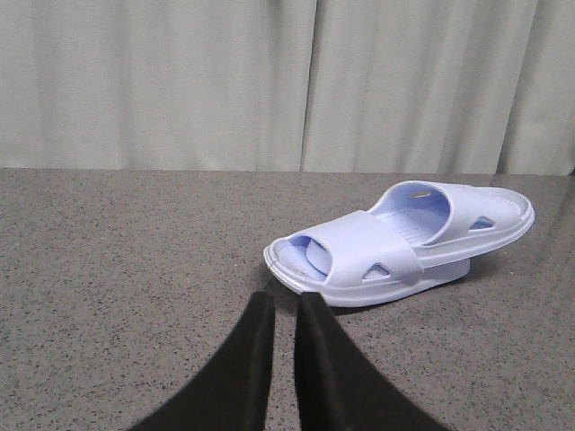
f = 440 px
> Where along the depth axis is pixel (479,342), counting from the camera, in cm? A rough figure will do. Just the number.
38
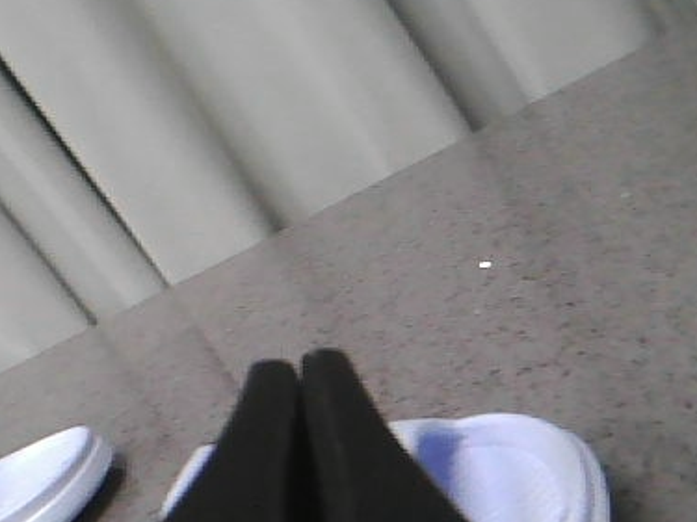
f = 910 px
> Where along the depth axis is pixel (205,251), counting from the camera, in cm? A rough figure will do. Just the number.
69
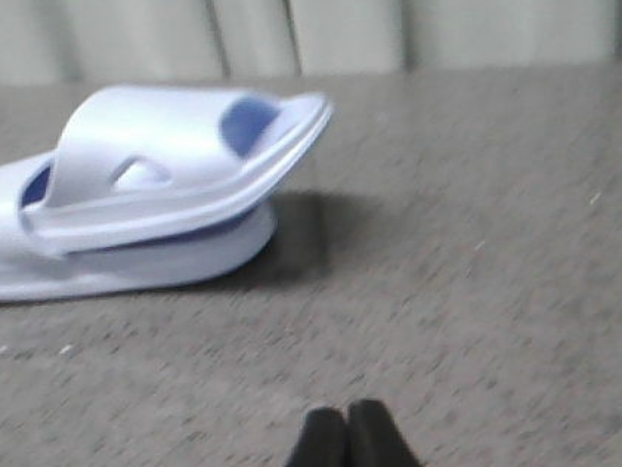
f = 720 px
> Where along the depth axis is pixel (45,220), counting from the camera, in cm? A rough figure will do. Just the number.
38
